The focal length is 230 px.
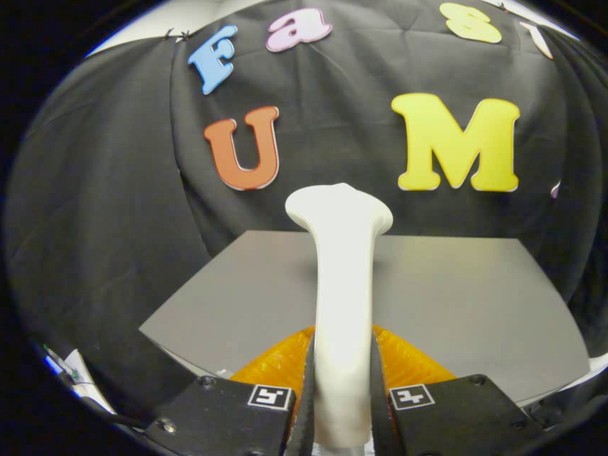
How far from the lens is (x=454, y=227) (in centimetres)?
57.5

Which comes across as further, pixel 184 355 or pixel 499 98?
pixel 499 98

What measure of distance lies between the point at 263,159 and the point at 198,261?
0.494 meters

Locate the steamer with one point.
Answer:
(342,290)

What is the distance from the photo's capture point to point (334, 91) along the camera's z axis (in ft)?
1.665

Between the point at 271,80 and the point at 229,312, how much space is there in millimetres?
678

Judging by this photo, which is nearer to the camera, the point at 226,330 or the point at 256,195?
the point at 226,330

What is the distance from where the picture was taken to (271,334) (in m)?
0.206

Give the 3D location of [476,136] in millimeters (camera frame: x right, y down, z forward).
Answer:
(434, -290, 432)

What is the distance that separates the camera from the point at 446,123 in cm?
45.0

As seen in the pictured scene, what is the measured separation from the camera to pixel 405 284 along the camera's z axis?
0.826 feet

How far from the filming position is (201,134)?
68.2cm

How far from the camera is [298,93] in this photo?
1.773 ft

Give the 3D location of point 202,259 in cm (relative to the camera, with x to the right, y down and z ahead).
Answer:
(-40.4, 13.2, 83.6)

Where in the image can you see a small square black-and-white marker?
(270, 396)

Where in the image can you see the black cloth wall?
(98,211)

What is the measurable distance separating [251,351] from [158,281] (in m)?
0.654

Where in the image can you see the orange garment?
(409,362)

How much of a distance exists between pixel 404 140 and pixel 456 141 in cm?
14.6

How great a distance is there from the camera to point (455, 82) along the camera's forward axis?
379mm
